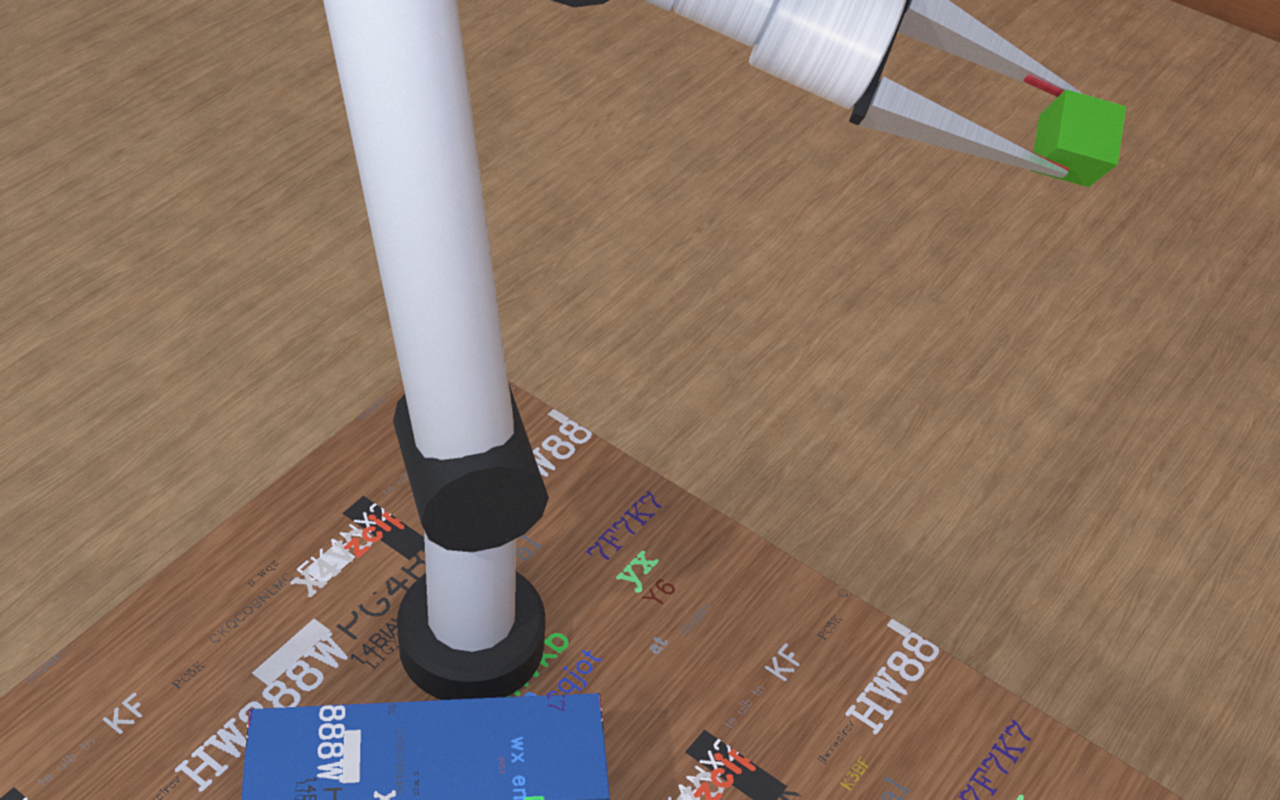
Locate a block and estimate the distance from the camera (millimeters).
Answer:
(1081, 136), 847 millimeters

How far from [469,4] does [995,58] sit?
6.456 ft

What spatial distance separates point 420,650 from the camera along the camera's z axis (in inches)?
39.14

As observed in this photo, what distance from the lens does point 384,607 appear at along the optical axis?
105.7 centimetres

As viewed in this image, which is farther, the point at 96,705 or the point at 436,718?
the point at 96,705

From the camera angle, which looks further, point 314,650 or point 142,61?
point 142,61

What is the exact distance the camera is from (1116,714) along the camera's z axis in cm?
181.2

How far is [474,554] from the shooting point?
36.40 inches

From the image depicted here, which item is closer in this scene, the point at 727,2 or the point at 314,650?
the point at 727,2

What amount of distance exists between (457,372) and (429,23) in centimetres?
20.8

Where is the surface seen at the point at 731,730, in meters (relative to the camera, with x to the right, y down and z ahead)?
(0.058, 0.211, 1.010)

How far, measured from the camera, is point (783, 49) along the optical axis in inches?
32.68

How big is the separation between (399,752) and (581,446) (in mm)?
327

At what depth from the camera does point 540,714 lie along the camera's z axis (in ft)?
3.033

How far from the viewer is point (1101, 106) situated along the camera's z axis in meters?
0.853

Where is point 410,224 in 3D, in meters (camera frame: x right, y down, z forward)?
(-0.106, -0.081, 0.734)

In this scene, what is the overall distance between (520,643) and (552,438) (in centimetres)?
21.0

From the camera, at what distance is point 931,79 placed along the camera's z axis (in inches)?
104.33
